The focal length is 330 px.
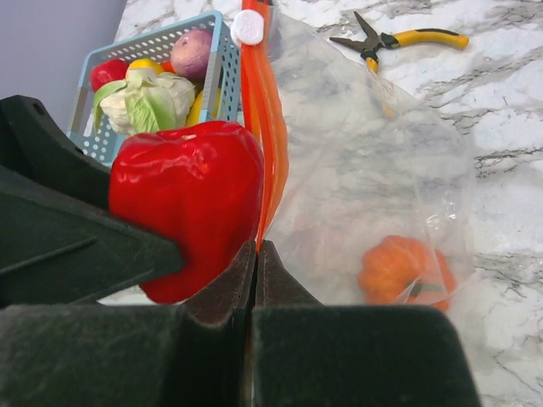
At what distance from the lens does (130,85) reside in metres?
0.399

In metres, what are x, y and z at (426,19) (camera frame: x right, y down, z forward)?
(0.179, -0.218, 0.386)

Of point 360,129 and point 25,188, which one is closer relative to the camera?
point 25,188

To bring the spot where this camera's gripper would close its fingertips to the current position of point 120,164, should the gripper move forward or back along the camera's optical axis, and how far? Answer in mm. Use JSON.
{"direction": "back", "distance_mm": 19}

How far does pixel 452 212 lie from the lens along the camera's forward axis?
1.086ft

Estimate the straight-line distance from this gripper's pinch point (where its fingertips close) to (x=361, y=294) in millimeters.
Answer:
242

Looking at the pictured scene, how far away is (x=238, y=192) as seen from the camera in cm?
13.8

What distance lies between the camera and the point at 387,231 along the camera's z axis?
35.7cm

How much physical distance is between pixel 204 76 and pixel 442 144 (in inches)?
12.17

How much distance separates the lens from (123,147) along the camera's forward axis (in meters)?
0.136

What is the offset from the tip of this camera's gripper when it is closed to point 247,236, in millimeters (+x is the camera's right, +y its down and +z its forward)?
(-6, -5, 2)

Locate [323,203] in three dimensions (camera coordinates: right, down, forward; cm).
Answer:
(6.0, -0.3, 39.8)

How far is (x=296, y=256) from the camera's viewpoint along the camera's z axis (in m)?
0.400

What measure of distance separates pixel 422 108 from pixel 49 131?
1.146 ft

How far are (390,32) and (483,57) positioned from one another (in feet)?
0.363

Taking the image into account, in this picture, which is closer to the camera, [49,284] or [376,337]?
[376,337]

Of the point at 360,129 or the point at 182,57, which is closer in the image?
the point at 360,129

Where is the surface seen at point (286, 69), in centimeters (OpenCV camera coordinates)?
(1.8, -18.9, 46.3)

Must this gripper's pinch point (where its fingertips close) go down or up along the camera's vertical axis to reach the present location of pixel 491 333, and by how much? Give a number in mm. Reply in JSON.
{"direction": "down", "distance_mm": 96}

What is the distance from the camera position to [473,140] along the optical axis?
33.6 centimetres

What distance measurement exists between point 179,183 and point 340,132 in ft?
1.014

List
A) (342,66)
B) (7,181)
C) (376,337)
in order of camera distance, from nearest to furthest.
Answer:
(376,337), (7,181), (342,66)

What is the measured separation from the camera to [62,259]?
0.131 m

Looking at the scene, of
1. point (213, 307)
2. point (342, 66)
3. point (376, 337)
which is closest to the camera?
point (376, 337)

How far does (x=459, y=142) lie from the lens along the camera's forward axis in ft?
1.120

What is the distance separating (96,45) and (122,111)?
465 mm

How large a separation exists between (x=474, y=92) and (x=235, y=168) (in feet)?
1.063
